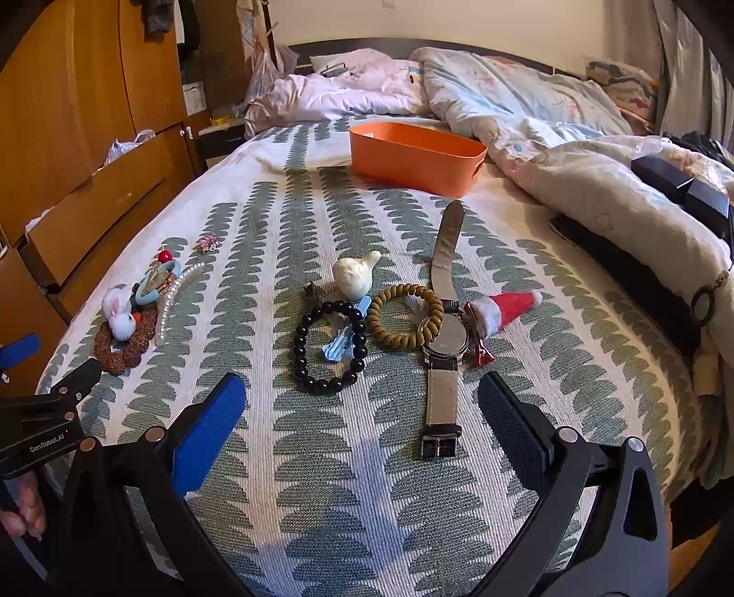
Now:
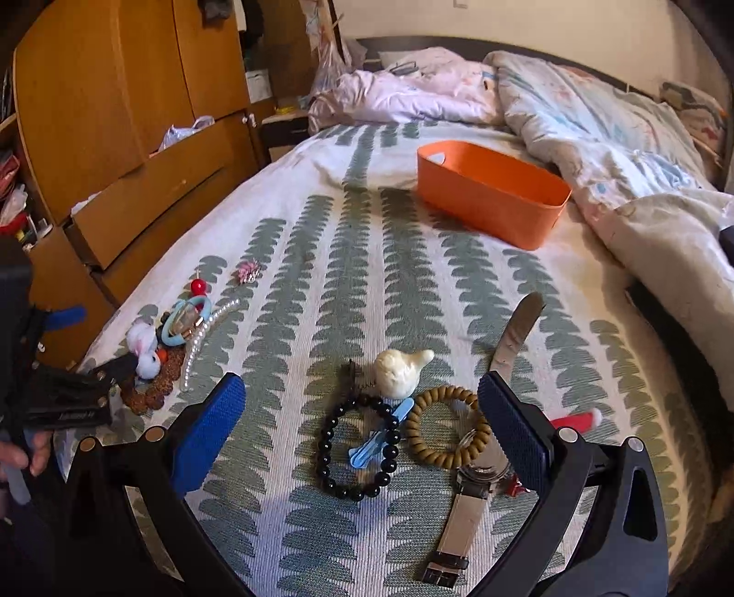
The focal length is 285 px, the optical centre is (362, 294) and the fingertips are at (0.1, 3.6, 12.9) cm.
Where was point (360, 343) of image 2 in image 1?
[318, 271]
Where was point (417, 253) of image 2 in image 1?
[356, 206]
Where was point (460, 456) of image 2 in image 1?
[422, 334]
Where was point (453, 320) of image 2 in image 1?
[393, 242]
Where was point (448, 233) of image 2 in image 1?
[381, 191]
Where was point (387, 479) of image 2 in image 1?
[362, 363]
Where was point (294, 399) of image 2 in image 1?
[265, 324]
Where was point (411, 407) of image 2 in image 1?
[370, 303]
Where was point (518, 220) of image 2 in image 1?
[441, 173]
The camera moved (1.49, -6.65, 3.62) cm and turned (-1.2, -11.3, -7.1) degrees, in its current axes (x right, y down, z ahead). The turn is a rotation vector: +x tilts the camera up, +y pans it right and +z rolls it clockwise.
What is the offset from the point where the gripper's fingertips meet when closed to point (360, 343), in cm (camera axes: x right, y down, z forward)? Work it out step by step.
Same point in image 1: (318, 271)
Lens distortion: small
With the camera's turn undone = (318, 271) rotated by (1.2, 11.3, 7.1) degrees = (378, 263)
Shift in y = 263 - 343 = -80 px
Pixels from centre = 263 - 294 = -31 px
Depth = (focal length · move down - pixels from centre · move ahead) / shift = (285 · (-6.65) - (-31) · 3.62) / (-80) = (-1895.25 - (-112.22)) / (-80) = -1783.03 / (-80) = 22.3 cm
Right of the camera = (x - centre x) · depth / focal length = (360 - 362) · 22.3 / 285 = -0.2 cm
Down from the camera = (y - centre y) · depth / focal length = (343 - 294) · 22.3 / 285 = 3.8 cm
Offset = (right, down, depth) - fingertips = (-0.2, 3.8, 22.3) - (0.1, 3.6, 12.9) = (-0.3, 0.2, 9.4) cm
Would the fingertips close on that exact spot? no
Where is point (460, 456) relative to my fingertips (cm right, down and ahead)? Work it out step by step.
Same point in image 1: (422, 334)
Lens distortion: too large to triangulate
Estimated depth ≈ 14.2 cm
Right of the camera ≈ 5.8 cm
Down from the camera ≈ 9.6 cm
Offset = (right, down, depth) - fingertips = (5.8, 9.6, 14.2) - (0.1, 3.6, 12.9) = (5.7, 6.0, 1.3) cm
Would the fingertips close on that exact spot? no
